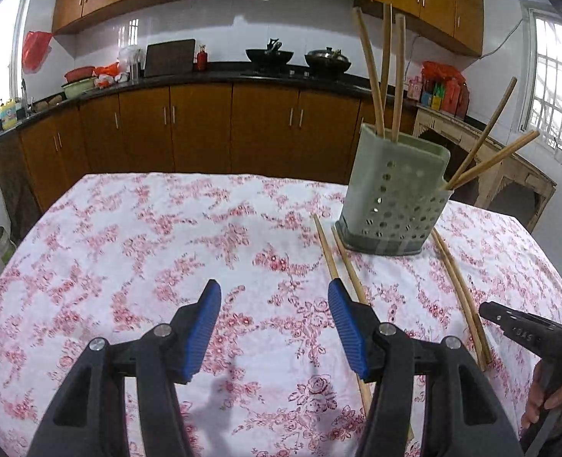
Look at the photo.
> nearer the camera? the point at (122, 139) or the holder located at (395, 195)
holder located at (395, 195)
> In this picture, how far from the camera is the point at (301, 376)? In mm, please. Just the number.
161
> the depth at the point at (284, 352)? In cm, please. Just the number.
18
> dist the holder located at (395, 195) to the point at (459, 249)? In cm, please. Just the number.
21
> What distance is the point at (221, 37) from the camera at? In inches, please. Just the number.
52
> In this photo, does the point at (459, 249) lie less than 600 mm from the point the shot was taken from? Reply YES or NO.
YES
